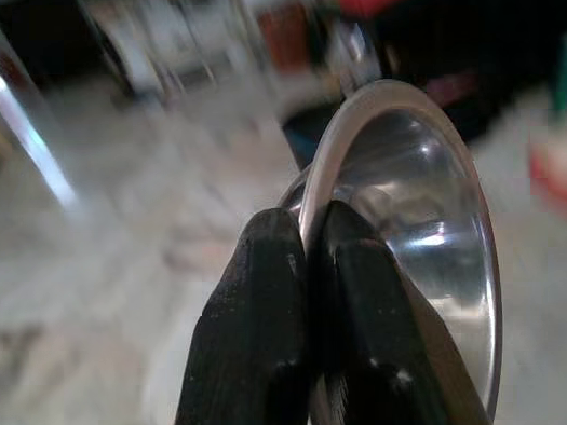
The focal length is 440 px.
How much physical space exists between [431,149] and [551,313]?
926mm

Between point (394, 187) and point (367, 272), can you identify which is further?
point (394, 187)

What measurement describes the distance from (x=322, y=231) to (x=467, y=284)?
116 mm

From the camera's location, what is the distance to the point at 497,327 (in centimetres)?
17.3

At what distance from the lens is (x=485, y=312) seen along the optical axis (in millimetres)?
176

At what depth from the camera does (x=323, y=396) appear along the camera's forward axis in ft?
0.253

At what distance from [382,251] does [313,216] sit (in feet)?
0.061

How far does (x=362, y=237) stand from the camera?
0.255 feet

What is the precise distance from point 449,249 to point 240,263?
13.2cm

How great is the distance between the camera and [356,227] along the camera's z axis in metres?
0.082

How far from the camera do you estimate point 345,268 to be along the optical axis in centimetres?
7.1

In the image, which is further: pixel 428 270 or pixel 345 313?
pixel 428 270

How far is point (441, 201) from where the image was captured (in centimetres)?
17.4

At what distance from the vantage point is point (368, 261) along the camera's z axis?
0.071 meters

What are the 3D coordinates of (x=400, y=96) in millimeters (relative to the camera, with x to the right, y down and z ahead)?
(34, -34, 128)

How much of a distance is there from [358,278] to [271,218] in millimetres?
20

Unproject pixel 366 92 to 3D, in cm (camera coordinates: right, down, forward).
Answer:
(2.2, -3.1, 11.3)

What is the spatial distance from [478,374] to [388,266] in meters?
0.122

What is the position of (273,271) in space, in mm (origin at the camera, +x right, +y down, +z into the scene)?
(-1, 9, 67)

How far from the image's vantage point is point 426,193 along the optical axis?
0.172m

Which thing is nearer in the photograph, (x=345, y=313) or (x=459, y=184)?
(x=345, y=313)
